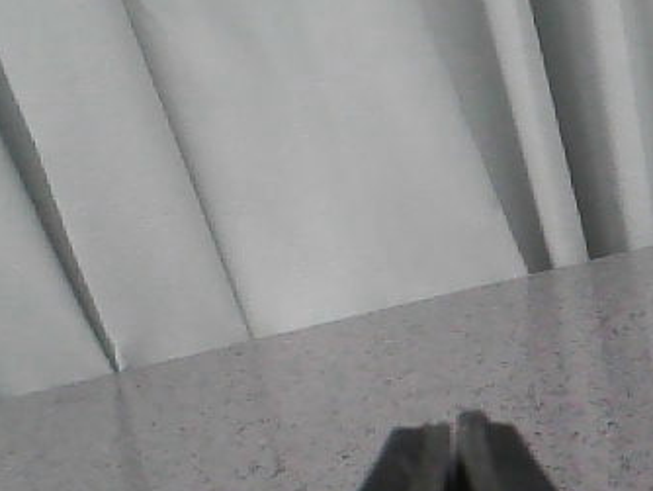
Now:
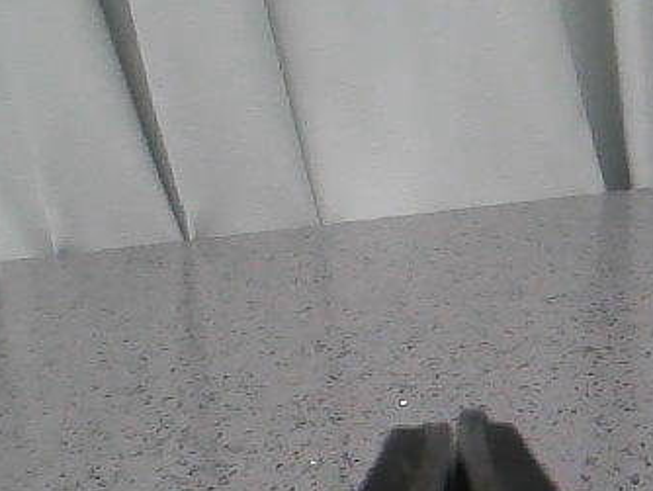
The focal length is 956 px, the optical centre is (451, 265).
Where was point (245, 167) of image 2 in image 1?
[169, 292]
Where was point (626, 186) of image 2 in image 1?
[546, 267]
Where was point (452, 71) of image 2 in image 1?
[364, 176]
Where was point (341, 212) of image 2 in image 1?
[270, 325]
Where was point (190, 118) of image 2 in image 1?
[109, 250]
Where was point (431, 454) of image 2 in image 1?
on the gripper
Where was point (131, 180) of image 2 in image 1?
[55, 319]
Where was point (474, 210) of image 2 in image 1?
[401, 307]
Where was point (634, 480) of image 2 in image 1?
out of view
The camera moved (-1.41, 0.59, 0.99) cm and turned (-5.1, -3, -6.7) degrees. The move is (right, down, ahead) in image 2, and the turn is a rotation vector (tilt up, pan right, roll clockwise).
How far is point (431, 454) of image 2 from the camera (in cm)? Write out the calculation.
Match in image 1: it moves with the camera, so can't triangulate
Depth by eye ≈ 10.3 cm
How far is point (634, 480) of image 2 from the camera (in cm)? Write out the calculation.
Match in image 1: out of view, so can't triangulate
Depth by eye ≈ 30.3 cm
